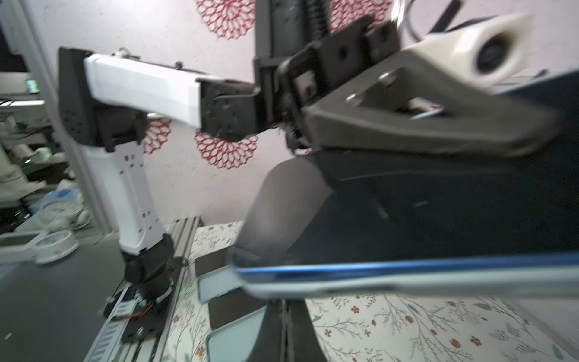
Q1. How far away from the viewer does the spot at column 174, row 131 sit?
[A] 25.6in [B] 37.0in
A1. [A] 25.6in

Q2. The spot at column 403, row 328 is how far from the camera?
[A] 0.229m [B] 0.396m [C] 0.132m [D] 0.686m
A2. [B] 0.396m

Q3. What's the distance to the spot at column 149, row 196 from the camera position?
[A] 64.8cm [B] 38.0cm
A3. [B] 38.0cm

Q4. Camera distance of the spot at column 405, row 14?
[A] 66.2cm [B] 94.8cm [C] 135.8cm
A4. [A] 66.2cm

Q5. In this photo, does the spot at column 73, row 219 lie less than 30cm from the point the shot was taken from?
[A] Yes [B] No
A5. [B] No

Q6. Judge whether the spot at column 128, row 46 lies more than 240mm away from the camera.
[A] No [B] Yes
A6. [B] Yes

